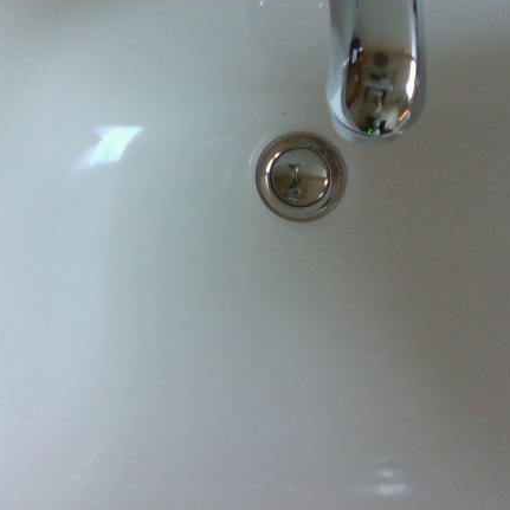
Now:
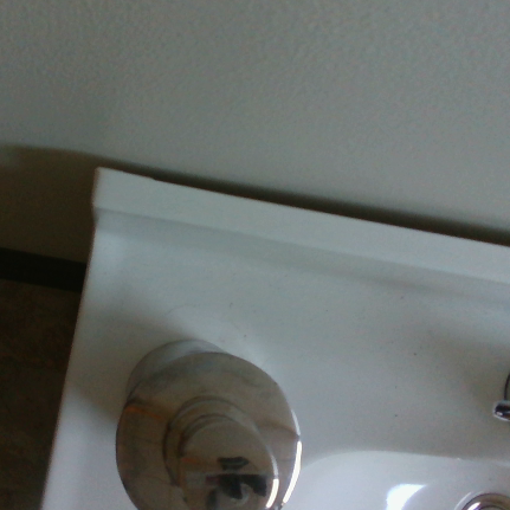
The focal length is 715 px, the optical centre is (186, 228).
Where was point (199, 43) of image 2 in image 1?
out of view
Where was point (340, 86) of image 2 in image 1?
out of view
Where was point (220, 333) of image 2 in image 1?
out of view
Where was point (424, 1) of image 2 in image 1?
out of view
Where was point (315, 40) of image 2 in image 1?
out of view
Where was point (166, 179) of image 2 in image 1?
out of view
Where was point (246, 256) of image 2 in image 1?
out of view
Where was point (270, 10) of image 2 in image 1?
out of view
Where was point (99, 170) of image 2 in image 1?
out of view
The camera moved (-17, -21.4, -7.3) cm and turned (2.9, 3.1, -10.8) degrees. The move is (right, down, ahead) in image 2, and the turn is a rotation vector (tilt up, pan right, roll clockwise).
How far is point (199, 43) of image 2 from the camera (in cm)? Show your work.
In image 1: out of view, so can't triangulate
Depth ~ 19.9 cm
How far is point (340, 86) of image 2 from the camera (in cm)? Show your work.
In image 1: out of view, so can't triangulate
Depth ~ 21.2 cm
